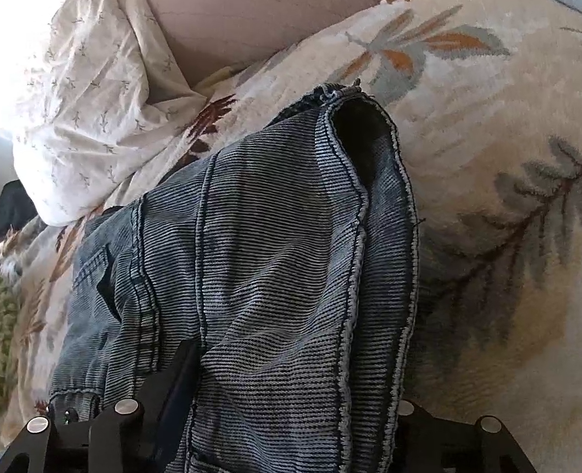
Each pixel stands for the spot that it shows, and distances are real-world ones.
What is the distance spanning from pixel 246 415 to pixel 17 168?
61.2 cm

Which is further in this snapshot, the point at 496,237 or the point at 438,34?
the point at 438,34

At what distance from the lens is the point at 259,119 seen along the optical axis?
0.250 m

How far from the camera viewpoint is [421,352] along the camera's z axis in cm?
11.0

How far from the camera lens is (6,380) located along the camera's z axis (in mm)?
354

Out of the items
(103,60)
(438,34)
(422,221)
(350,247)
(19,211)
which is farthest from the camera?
(19,211)

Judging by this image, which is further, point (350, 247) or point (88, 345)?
point (88, 345)

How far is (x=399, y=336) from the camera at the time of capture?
7.4 cm

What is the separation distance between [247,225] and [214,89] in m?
0.295

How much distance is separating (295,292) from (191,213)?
0.054 metres

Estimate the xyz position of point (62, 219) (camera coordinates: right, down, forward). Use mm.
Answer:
(-356, -36, 397)

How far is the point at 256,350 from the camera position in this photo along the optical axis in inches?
3.51

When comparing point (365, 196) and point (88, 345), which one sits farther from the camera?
point (88, 345)

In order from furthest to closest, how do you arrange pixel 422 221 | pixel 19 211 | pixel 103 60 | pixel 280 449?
pixel 19 211 > pixel 103 60 > pixel 422 221 > pixel 280 449

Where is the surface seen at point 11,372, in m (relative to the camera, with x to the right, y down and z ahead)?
(-0.503, 0.236, 0.353)

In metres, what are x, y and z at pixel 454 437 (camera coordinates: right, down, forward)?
(0.045, 0.051, 0.061)

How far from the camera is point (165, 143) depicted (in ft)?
1.087

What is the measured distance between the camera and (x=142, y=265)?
0.409ft

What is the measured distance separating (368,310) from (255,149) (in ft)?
0.241

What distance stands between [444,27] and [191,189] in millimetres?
236

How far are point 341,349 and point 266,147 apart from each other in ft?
0.259

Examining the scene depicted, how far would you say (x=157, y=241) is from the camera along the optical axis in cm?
12.4

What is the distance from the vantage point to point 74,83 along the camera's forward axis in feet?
0.973
